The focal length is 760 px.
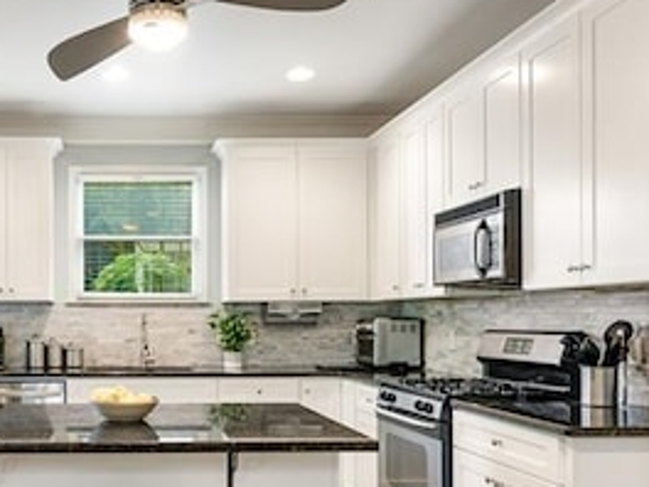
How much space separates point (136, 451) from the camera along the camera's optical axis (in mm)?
2220

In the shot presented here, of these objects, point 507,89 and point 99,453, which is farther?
point 507,89

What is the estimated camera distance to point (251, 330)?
18.2 feet

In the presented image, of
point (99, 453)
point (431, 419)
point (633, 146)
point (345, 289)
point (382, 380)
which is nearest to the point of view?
point (99, 453)

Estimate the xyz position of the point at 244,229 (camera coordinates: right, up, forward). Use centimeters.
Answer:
(-58, 9, 540)

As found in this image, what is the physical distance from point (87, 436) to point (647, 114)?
86.1 inches

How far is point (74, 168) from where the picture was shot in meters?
5.46

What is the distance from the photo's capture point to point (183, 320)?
5.58m

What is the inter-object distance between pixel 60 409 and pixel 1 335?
2.54m

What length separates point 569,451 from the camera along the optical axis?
111 inches

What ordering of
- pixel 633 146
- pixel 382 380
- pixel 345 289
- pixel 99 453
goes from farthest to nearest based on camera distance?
pixel 345 289 → pixel 382 380 → pixel 633 146 → pixel 99 453

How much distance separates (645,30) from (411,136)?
2.03 metres

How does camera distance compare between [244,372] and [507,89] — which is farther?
[244,372]

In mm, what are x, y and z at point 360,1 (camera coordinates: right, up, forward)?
(125, 1101, 3806)

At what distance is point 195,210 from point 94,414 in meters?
3.07

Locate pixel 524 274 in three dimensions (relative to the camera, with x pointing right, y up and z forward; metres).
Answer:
(0.84, -0.15, 3.66)

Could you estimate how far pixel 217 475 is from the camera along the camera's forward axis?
8.24ft

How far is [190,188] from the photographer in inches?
226

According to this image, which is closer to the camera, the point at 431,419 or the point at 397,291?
the point at 431,419

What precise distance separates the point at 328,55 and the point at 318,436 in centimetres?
267

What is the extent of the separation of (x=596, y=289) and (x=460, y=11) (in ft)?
4.82

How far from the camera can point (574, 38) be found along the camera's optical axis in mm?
3372

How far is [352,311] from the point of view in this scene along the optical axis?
5.88 meters
